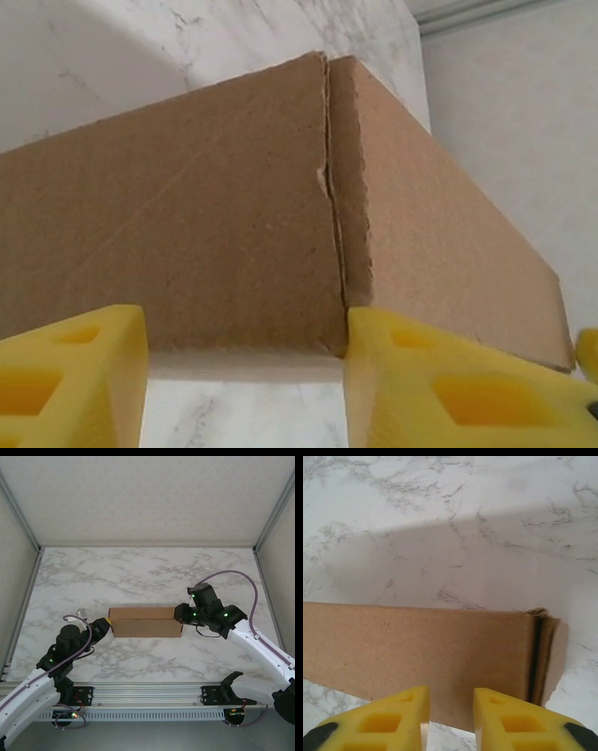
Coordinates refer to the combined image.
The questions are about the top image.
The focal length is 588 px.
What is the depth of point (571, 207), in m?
0.746
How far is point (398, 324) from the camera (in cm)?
8.3
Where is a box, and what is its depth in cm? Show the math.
Location: (135, 230)
Opposite edges: (208, 349), (209, 87)
Size in pixels = √((209 - 208)² + (349 - 87)²) = 262 px
Actual size ≈ 5.1 cm
Depth = focal length × actual size / size in pixels = 588 × 5.1 / 262 = 11.4 cm
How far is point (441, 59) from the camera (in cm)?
91.6
